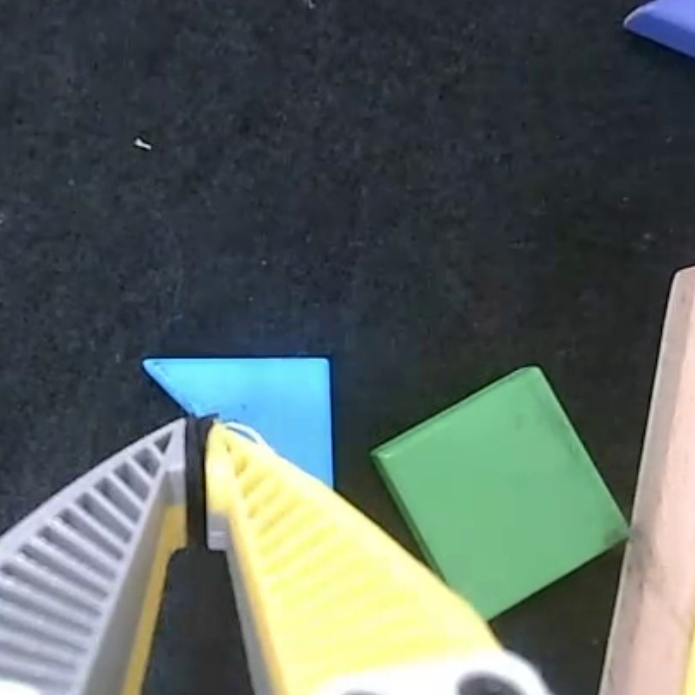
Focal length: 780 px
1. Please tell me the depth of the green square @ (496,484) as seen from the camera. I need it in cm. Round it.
14 cm
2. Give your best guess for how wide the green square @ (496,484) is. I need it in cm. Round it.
3 cm
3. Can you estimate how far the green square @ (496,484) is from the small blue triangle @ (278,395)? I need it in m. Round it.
0.04 m
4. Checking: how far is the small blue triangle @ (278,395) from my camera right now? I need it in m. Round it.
0.14 m
